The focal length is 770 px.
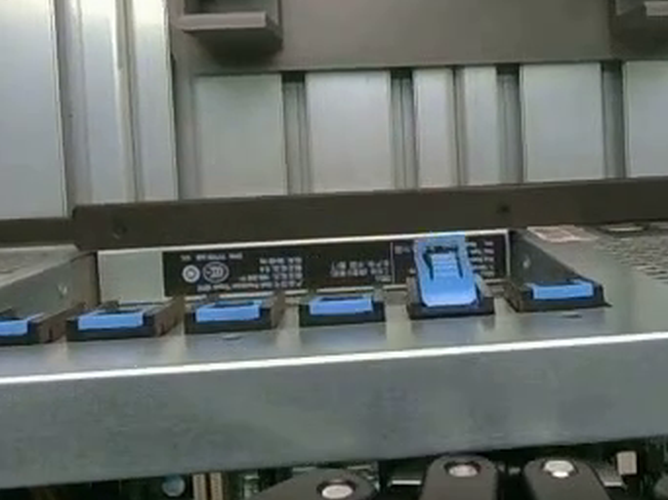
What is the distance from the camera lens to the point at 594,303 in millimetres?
140

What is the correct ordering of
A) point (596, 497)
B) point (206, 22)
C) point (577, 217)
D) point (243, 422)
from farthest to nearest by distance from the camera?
point (577, 217) → point (206, 22) → point (243, 422) → point (596, 497)

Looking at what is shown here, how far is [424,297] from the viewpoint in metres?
0.15

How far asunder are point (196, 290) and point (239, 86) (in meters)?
0.07

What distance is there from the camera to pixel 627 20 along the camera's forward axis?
0.823ft

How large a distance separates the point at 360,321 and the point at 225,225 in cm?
14.4

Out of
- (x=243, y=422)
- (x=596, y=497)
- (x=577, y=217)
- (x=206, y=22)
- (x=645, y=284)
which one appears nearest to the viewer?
(x=596, y=497)

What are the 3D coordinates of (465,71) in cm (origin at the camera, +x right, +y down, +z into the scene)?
(4.9, -6.7, 28.0)

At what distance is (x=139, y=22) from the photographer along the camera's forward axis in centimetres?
28.5

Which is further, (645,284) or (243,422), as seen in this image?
(645,284)

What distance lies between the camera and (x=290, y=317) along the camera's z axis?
15.0cm

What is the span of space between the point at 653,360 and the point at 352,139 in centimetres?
18.2

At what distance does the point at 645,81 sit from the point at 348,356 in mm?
208

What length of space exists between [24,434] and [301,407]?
0.136ft

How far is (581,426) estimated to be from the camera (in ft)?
0.40

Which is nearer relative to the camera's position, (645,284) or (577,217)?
(645,284)

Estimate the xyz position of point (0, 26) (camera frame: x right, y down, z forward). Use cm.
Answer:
(-11.9, -8.1, 28.9)

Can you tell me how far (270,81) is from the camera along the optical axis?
0.936 ft

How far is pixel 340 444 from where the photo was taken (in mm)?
123

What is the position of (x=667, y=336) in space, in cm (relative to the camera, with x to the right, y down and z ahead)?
(5.3, 1.4, 11.9)

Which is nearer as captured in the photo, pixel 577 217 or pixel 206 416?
pixel 206 416

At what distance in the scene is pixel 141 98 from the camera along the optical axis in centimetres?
28.9

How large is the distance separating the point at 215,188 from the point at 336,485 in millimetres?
196
